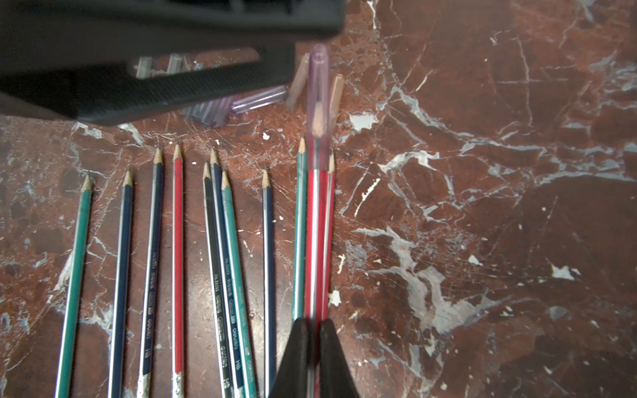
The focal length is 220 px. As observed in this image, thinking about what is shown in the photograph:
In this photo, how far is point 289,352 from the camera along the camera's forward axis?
2.91 inches

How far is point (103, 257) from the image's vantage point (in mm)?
187

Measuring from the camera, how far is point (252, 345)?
15.8 cm

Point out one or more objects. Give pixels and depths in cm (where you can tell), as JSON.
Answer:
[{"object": "red pencil", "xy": [316, 241]}, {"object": "desk", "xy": [482, 172], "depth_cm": 15.6}]

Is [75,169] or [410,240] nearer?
[410,240]

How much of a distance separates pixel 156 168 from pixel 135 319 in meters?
0.112

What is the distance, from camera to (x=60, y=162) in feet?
0.690

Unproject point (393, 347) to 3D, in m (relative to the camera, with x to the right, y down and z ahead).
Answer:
(0.053, 0.089, 0.146)

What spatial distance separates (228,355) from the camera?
15.5 centimetres

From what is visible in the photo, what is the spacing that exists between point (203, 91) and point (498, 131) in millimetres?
188

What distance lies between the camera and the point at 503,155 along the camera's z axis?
15.5cm

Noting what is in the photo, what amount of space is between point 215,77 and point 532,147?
20.1 cm

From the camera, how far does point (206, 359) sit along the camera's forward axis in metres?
0.161

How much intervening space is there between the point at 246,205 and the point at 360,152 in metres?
0.096

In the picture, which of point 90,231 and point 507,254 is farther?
point 90,231

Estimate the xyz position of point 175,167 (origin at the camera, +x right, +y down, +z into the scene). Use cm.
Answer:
(-11.2, -2.5, 18.4)

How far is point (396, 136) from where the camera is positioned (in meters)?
0.168

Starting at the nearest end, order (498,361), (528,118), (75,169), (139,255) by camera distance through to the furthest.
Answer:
(498,361), (528,118), (139,255), (75,169)
